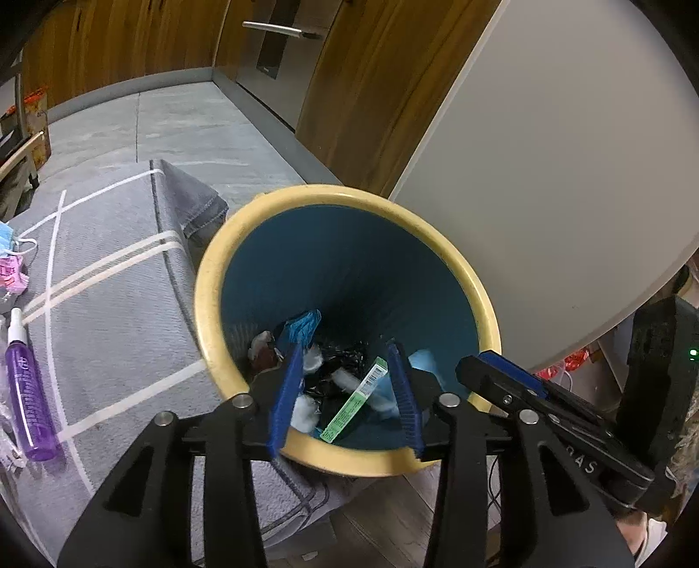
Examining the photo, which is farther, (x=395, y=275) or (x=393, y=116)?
(x=393, y=116)

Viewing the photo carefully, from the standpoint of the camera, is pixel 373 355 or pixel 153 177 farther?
pixel 373 355

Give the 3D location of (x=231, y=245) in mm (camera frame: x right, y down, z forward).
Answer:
(-85, -31, 185)

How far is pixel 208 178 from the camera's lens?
1.970 ft

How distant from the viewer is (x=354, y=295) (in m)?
0.373

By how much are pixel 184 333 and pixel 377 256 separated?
0.227 metres

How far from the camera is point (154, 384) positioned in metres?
0.136

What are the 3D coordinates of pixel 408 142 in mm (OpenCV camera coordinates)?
(108, -252, 413)

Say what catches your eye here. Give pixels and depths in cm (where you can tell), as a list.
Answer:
- green box (354, 400): 29.7 cm
- purple spray bottle (29, 393)
- pink wrapper (13, 273)

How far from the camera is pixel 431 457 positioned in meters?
0.062

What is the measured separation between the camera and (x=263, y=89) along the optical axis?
70.5 cm

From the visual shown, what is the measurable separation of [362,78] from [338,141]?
0.159m

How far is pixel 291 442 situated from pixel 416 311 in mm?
238

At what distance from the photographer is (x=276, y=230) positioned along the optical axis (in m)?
0.238

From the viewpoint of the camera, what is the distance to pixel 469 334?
24.5 cm

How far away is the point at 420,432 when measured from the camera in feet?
0.215

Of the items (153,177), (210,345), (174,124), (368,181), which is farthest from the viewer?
(174,124)

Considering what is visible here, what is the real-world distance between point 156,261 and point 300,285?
188mm
